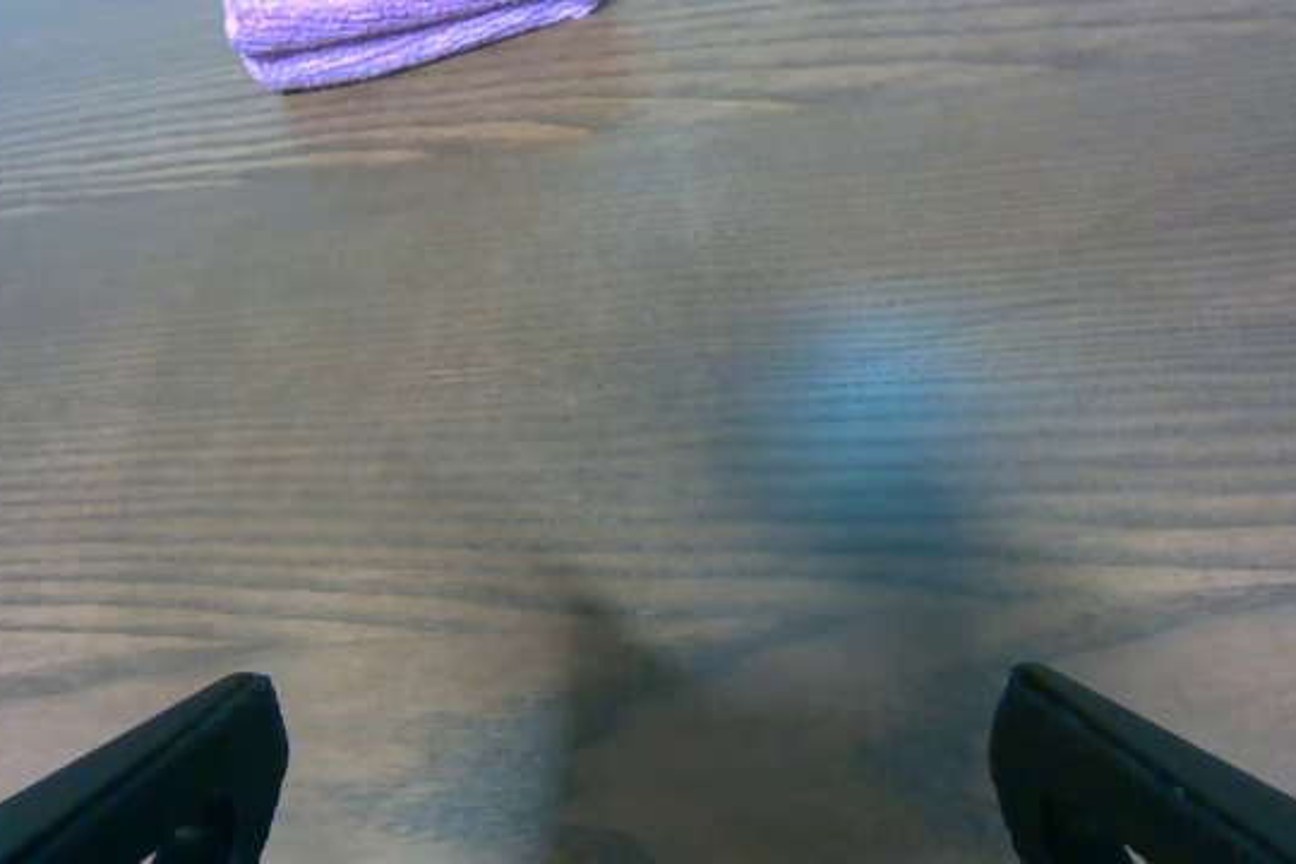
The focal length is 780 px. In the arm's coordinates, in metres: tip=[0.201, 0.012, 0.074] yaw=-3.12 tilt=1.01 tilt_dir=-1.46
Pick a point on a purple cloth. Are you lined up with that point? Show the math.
Purple cloth: pixel (315, 44)
Going straight down, the gripper lands at: (672, 792)
Gap right in the image ≈ -0.130 m
Gap up in the image ≈ 0.265 m
Image right, in the arm's axes = (cos(yaw), sin(yaw)) = (cos(-3.12), sin(-3.12)) = (-1.000, -0.022)
Image up, in the arm's axes = (-sin(yaw), cos(yaw)) = (0.022, -1.000)
Move = gap right × image right + gap up × image up = -0.130 × (-1.000, -0.022) + 0.265 × (0.022, -1.000) = (0.136, -0.262) m
New position = tip + move = (0.201, 0.012) + (0.136, -0.262) = (0.337, -0.250) m
Distance to move = √(0.136² + (-0.262)²) = 0.295 m
Lined up (within 0.02 m)? 0.295 ≥ 0.02, so no
